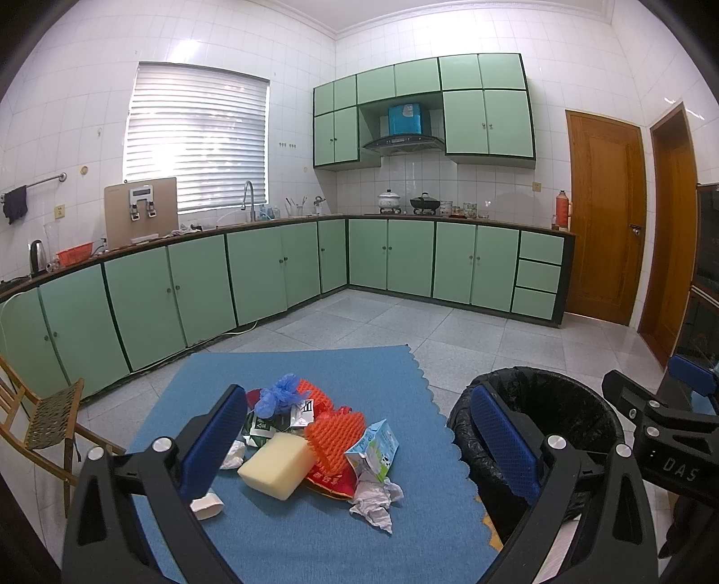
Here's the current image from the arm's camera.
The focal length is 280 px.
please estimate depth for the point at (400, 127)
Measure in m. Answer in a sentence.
The camera sees the point at (400, 127) at a depth of 2.22 m.
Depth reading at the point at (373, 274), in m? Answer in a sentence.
From where the picture was taken, the point at (373, 274) is about 2.64 m away.
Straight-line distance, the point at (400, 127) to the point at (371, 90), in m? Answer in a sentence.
As the crow flies, the point at (400, 127) to the point at (371, 90) is 0.50 m.
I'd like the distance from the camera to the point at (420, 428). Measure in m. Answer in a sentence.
The z-distance from the camera to the point at (420, 428) is 0.41 m.
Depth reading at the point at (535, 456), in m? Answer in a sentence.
Relative to the camera, the point at (535, 456) sits at a depth of 0.06 m.
